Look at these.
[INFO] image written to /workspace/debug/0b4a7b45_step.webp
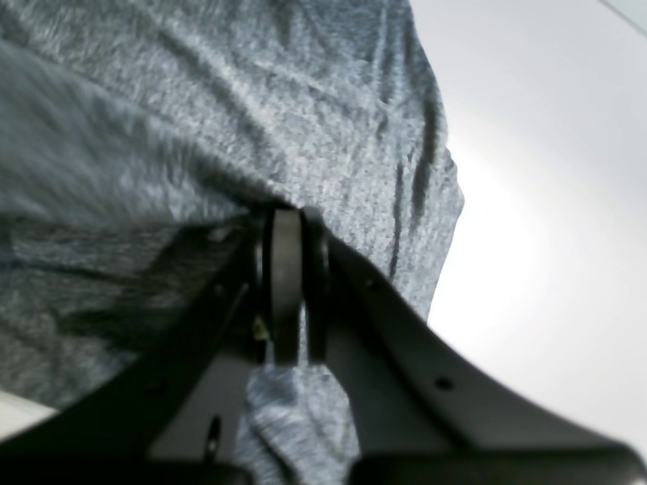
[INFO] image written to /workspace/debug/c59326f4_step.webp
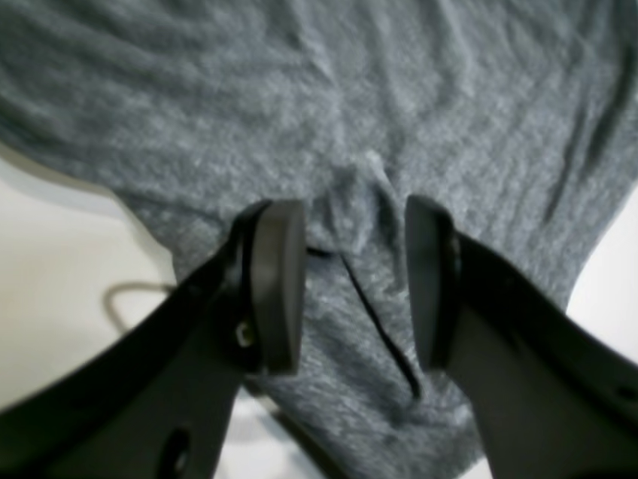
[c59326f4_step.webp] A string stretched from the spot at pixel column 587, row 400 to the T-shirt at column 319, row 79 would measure 18.6 cm.
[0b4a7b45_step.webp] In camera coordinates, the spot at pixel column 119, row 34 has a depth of 18.7 cm.
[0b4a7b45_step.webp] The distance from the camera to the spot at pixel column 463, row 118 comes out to 26.5 cm.
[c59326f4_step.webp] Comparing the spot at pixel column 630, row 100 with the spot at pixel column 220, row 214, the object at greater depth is the spot at pixel column 630, row 100.
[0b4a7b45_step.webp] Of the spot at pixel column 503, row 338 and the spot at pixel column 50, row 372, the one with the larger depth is the spot at pixel column 503, row 338.
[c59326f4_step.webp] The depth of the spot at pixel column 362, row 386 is 18.6 cm.
